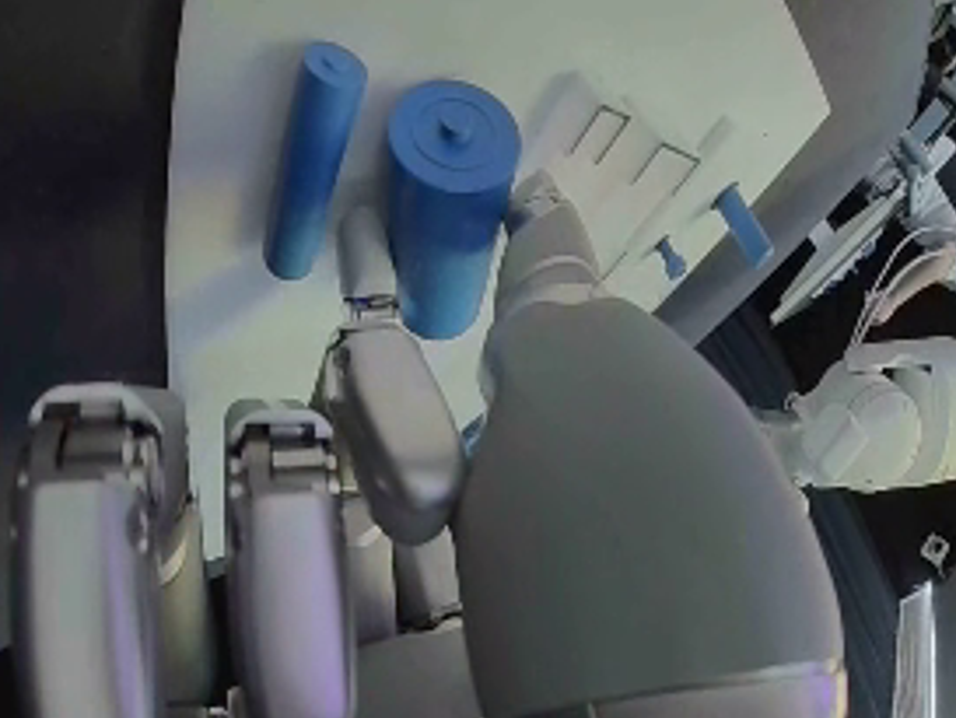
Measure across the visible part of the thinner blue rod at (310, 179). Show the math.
True size ≈ 4.9 cm
Opposite edges: (290, 277), (338, 47)
Size in the image = √((338 - 290)² + (277 - 47)²) = 235 px
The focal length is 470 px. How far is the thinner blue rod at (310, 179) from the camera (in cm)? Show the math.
Depth = focal length × true size / size in the image = 470 × 4.9 / 235 = 9.8 cm
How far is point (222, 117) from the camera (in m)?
0.091
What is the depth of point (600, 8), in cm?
12.1
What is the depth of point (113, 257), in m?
0.101
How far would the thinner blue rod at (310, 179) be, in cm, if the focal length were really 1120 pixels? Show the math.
Depth = focal length × true size / size in the image = 1120 × 4.9 / 235 = 23.4 cm
